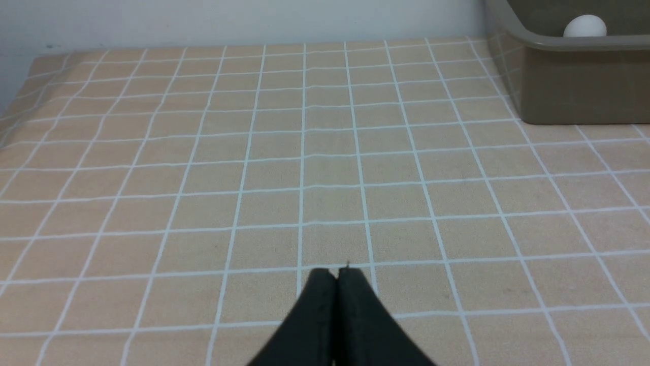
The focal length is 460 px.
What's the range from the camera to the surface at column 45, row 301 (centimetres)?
28.8cm.
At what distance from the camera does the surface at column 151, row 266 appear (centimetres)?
30.6cm.
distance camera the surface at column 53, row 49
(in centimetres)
57.4cm.
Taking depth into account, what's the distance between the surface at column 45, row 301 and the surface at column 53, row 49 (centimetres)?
41.1cm.
